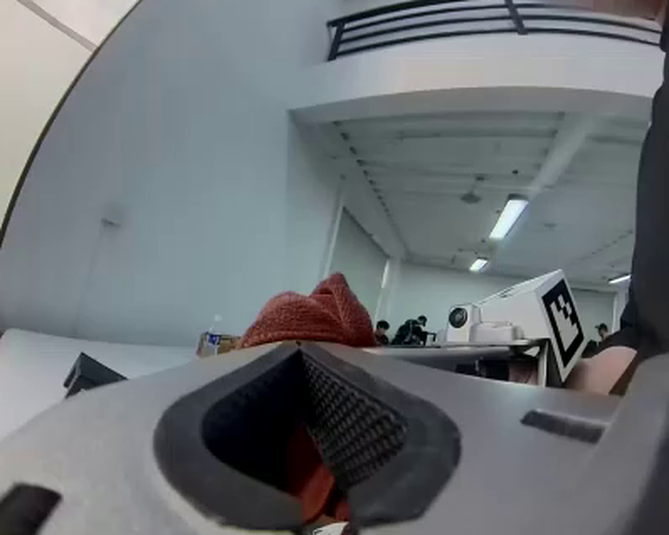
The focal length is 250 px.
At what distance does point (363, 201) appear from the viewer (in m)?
3.111

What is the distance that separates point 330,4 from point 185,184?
2512mm

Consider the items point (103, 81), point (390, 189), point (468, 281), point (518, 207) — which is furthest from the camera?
point (468, 281)

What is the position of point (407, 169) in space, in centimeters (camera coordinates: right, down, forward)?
(78.7, -100.3, 250.0)

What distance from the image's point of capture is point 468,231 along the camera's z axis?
12.465ft

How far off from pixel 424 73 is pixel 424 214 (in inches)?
97.37

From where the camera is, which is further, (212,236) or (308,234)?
(308,234)

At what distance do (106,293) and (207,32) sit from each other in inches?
53.32

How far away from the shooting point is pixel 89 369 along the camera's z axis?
43.4 centimetres

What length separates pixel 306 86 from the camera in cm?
153.4

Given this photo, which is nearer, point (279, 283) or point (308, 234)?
point (279, 283)

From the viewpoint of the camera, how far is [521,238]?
3.359m

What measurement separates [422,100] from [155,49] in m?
1.453

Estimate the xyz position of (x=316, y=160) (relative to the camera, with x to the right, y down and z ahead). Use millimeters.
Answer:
(-138, -908, 2027)

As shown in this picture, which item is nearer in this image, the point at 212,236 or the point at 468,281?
the point at 212,236

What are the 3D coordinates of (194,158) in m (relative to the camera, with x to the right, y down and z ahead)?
(-0.666, -0.504, 1.012)

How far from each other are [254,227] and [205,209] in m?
0.389

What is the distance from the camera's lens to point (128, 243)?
82.5 centimetres

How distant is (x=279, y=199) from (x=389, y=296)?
3894 millimetres

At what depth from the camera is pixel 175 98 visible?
833 mm

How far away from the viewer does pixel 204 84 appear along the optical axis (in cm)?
93.8

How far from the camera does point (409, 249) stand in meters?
5.310

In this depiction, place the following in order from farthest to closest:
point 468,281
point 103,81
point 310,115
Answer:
1. point 468,281
2. point 310,115
3. point 103,81
